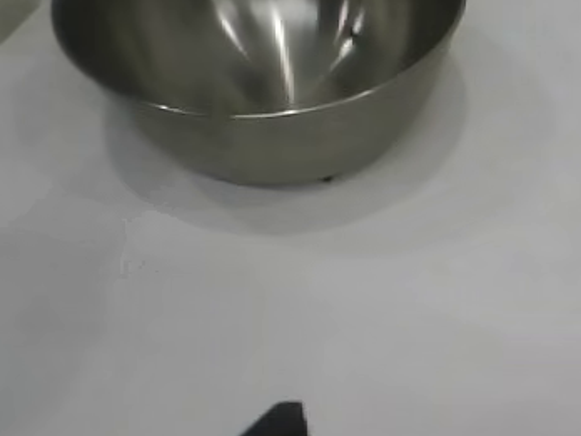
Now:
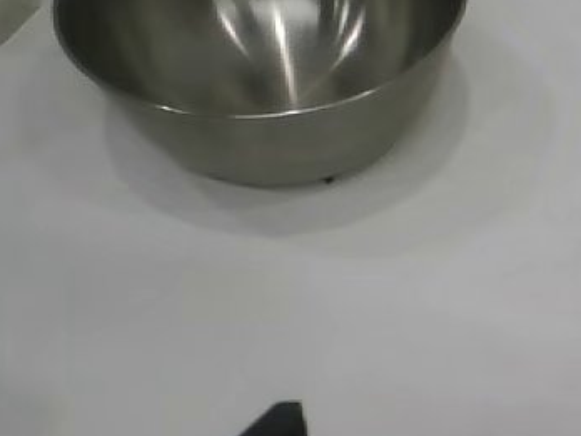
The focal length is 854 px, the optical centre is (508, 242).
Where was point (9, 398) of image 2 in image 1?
[6, 398]
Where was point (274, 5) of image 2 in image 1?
[273, 6]
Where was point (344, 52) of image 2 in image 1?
[343, 52]
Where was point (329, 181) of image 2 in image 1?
[329, 180]
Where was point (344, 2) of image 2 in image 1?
[343, 3]
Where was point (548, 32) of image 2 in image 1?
[547, 33]
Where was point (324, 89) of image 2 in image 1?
[323, 89]
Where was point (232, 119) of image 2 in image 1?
[231, 118]
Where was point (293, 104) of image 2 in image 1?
[291, 103]
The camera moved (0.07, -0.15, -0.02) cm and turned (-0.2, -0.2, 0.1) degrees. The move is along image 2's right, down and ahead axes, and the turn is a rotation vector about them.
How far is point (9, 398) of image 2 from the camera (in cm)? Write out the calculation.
In image 1: (6, 398)
Lens distortion: too large to triangulate
Estimated depth: about 38.1 cm
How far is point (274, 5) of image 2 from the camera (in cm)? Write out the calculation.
In image 1: (273, 6)
Lens distortion: small
Corrected for the turn = (273, 6) rotated by (0.2, 0.2, -0.1) degrees = (276, 3)
Shift in x = 276 - 274 = 2 px, too small to triangulate
Estimated depth: about 55.1 cm
